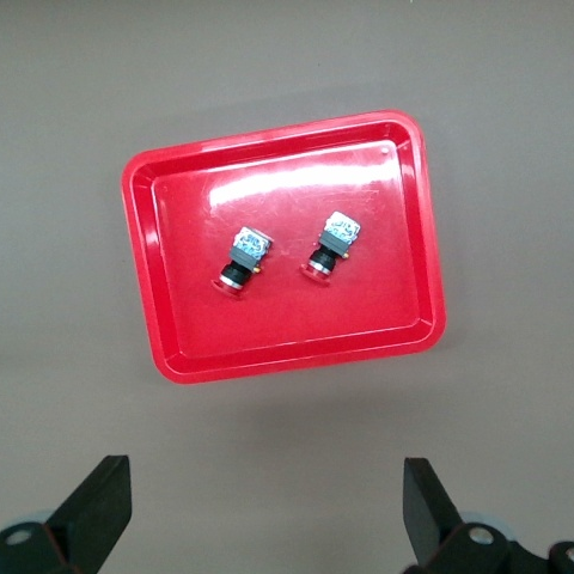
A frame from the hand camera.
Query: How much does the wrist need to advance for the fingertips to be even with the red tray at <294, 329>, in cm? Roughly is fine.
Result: 38
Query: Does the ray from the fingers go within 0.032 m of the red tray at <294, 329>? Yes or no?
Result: yes
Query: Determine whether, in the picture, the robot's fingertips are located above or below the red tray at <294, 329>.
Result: below
